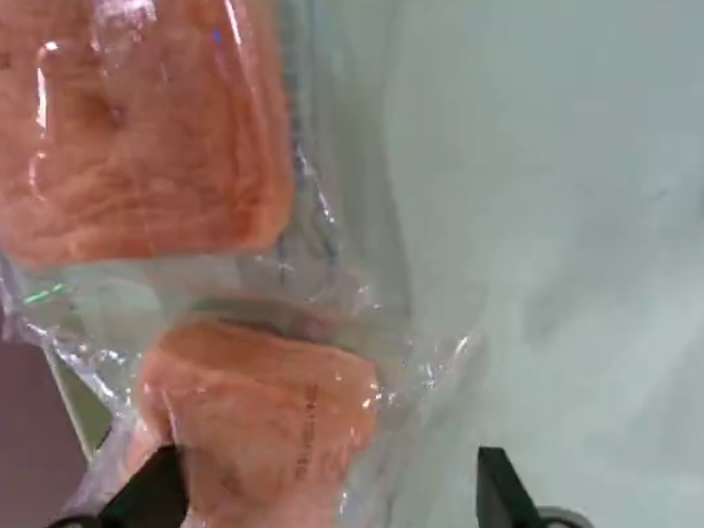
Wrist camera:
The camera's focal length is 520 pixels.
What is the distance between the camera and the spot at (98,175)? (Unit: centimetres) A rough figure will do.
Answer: That's 13cm.
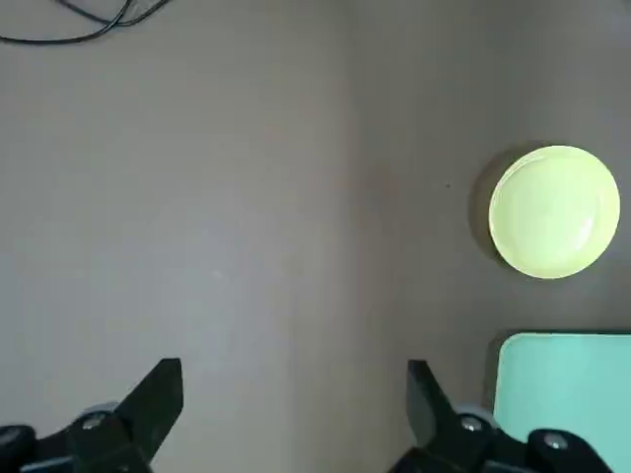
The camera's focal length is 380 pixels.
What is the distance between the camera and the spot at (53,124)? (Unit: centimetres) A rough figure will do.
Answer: That's 52cm.
